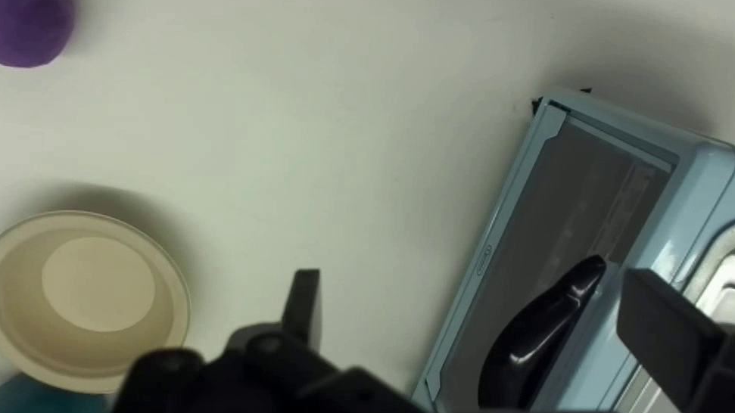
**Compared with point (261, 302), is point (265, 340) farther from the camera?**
No.

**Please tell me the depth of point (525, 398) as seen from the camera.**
Approx. 295 mm.

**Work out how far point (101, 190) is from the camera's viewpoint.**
Approx. 426 mm.

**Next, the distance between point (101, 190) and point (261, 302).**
Approx. 156 mm.

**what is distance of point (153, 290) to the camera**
Approx. 457 mm.

